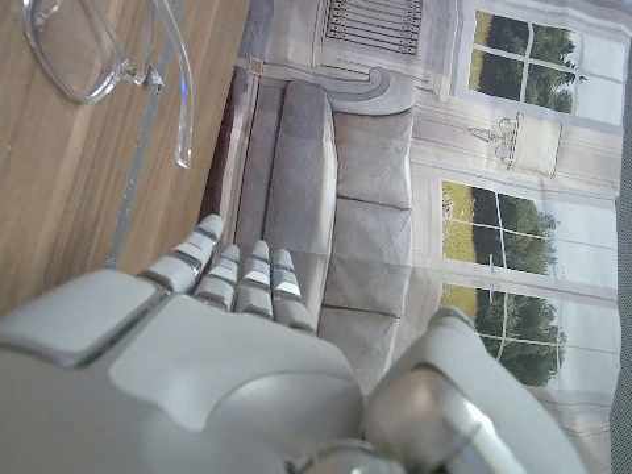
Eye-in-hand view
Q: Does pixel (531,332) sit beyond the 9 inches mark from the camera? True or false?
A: true
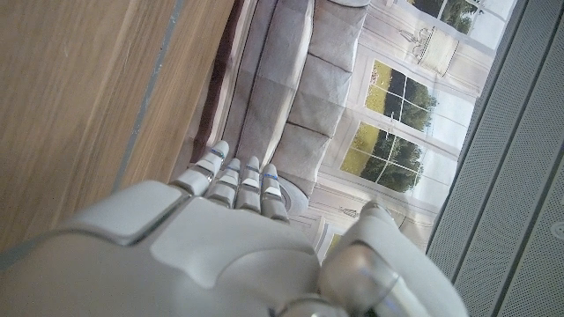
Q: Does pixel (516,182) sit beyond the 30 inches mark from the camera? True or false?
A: true
